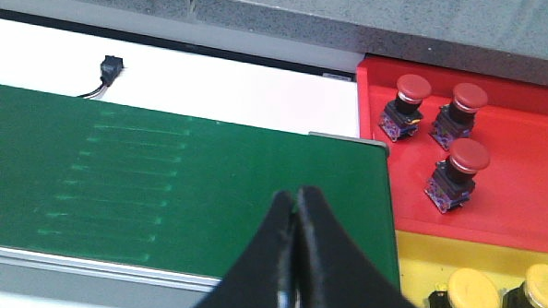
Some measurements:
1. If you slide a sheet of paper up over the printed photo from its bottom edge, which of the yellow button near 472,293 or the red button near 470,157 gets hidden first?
The yellow button
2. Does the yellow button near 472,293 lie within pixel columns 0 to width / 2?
No
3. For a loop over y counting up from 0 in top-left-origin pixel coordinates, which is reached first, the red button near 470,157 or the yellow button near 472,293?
The red button
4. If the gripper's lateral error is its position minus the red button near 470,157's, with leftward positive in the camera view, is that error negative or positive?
Positive
